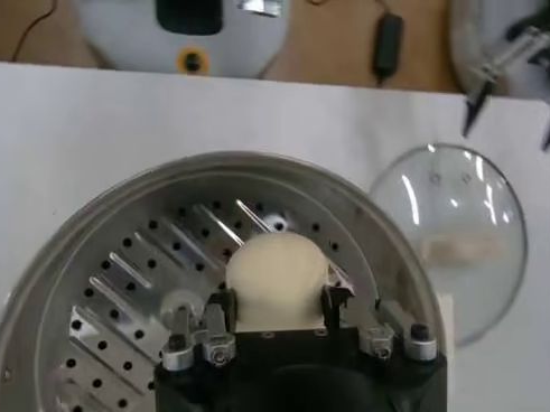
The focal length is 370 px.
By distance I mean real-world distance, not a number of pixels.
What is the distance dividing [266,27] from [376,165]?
2.249ft

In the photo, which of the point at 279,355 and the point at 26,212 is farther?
the point at 26,212

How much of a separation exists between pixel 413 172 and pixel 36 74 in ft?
1.55

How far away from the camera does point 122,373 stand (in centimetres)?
27.3

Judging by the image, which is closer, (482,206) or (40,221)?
(40,221)

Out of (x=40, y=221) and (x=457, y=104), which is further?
(x=457, y=104)

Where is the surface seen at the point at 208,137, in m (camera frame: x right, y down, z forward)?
(-0.081, -0.084, 0.451)

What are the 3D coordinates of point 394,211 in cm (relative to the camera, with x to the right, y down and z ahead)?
(15.8, 0.7, 49.6)

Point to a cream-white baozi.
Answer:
(278, 278)

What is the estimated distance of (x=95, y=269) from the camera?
265 mm

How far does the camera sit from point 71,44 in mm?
1107

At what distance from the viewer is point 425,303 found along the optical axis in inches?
10.30

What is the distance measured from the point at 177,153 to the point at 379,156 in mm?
266

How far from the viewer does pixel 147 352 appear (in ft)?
0.91

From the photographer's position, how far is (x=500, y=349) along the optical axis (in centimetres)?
52.7

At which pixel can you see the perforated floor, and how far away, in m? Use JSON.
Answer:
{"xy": [130, 308], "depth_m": 0.274}

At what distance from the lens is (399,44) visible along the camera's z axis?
4.453ft

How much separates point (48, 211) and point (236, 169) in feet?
0.85

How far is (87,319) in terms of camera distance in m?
0.27
